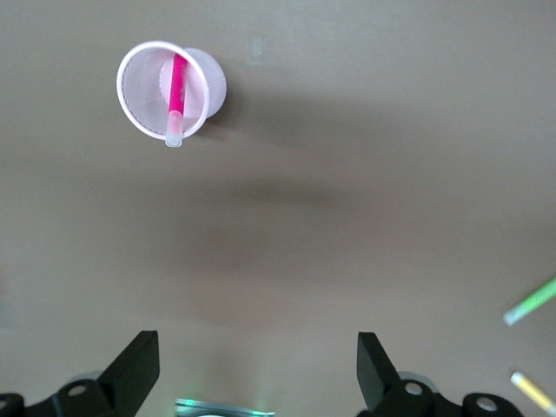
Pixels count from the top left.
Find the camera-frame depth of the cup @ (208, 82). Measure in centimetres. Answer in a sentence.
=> The cup @ (208, 82) sits 34.4 centimetres from the camera.
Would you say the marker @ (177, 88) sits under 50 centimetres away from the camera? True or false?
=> True
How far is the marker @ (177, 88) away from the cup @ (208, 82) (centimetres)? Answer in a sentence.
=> distance from the marker @ (177, 88) to the cup @ (208, 82) is roughly 3.5 centimetres
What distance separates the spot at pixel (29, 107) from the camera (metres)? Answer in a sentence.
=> The spot at pixel (29, 107) lies at roughly 0.432 metres from the camera.
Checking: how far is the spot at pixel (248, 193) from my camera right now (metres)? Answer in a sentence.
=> The spot at pixel (248, 193) appears at a camera distance of 0.468 metres.
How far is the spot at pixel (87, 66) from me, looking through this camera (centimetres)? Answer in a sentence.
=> The spot at pixel (87, 66) is at a depth of 40.5 centimetres.
